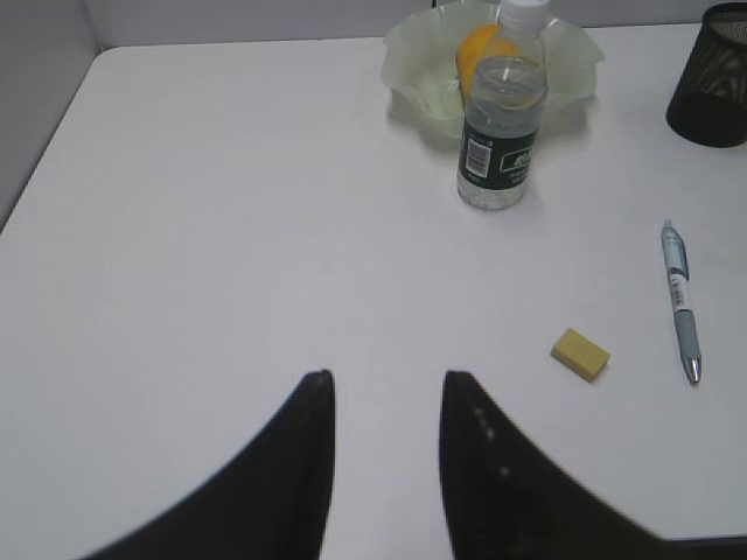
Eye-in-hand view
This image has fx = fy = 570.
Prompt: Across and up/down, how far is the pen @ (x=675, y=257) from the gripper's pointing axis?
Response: right 9 inches and down 3 inches

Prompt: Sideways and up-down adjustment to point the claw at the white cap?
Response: right 4 inches and up 3 inches

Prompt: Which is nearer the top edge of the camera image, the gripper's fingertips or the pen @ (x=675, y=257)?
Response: the pen @ (x=675, y=257)

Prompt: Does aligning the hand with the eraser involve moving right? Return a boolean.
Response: true

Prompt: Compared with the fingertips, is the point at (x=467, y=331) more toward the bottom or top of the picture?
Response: top

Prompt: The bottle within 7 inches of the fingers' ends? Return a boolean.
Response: false

